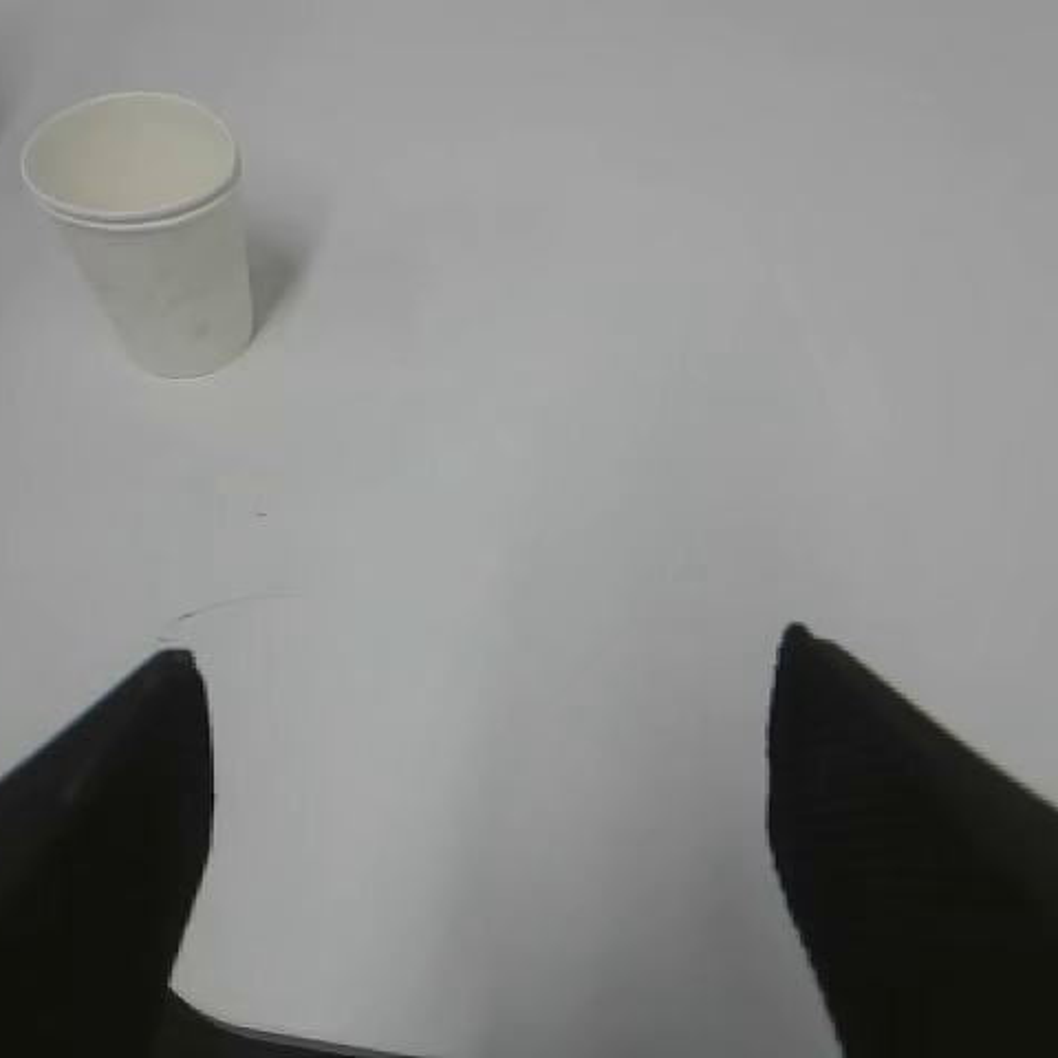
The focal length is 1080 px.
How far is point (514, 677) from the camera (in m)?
0.359
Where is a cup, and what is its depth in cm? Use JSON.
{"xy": [148, 232], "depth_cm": 36.4}
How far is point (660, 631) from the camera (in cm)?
37.1
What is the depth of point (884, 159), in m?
0.532
